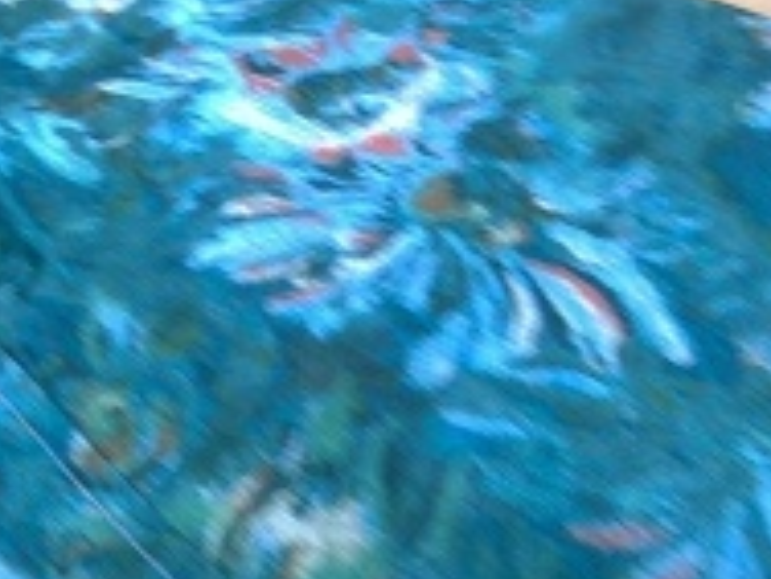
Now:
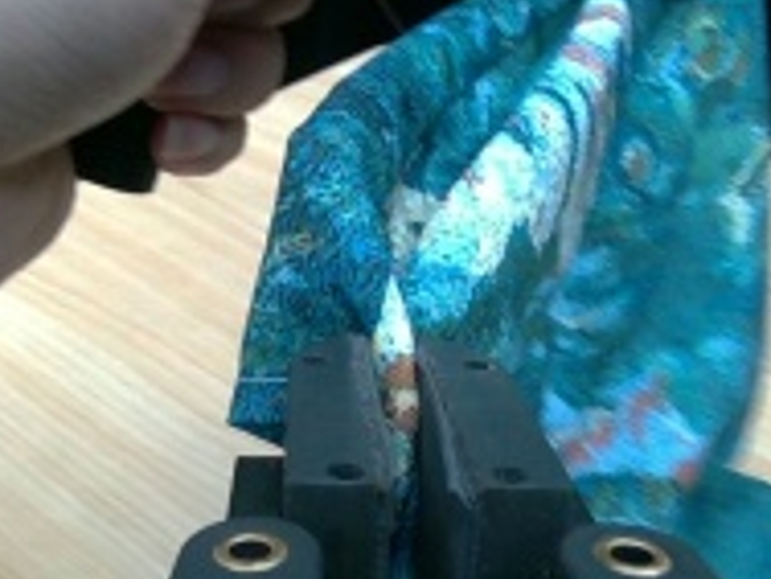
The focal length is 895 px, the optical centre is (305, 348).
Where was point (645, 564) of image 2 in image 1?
on the gripper
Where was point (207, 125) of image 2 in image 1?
out of view
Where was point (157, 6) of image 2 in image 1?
out of view
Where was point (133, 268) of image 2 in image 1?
out of view
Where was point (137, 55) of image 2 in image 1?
out of view
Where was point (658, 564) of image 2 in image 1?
on the gripper
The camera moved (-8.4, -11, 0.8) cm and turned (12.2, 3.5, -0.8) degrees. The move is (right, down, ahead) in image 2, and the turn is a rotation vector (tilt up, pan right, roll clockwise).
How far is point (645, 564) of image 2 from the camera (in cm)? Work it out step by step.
Match in image 1: it moves with the camera, so can't triangulate
Depth by eye ~ 7.0 cm
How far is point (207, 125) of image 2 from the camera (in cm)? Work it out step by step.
Match in image 1: out of view, so can't triangulate
Depth by eye ~ 17.4 cm
